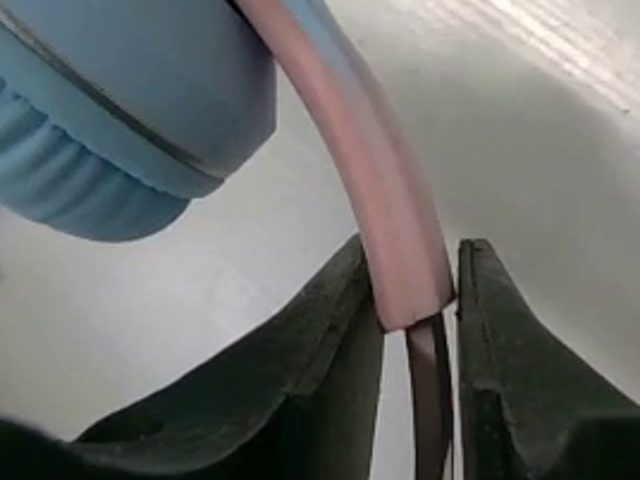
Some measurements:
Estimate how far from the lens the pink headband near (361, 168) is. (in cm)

11.3 centimetres

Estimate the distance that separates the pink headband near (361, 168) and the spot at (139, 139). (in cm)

2.6 centimetres

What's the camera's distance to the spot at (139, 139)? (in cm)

11.4 centimetres

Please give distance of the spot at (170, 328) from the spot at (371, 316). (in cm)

27.5 centimetres

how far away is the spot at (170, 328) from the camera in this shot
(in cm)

38.8 centimetres

